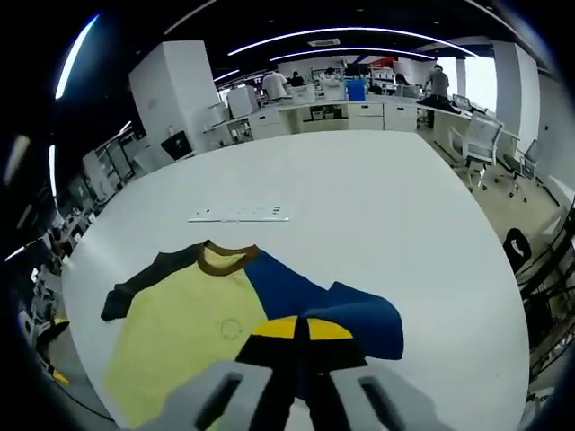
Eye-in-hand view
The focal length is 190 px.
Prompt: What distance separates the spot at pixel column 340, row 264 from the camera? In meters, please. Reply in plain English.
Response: From where the picture was taken, the spot at pixel column 340, row 264 is about 0.280 meters away.

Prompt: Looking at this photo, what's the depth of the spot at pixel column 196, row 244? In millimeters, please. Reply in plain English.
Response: The distance between the lens and the spot at pixel column 196, row 244 is 369 millimeters.

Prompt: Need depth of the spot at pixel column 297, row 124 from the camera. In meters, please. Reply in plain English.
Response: From where the picture was taken, the spot at pixel column 297, row 124 is about 2.629 meters away.

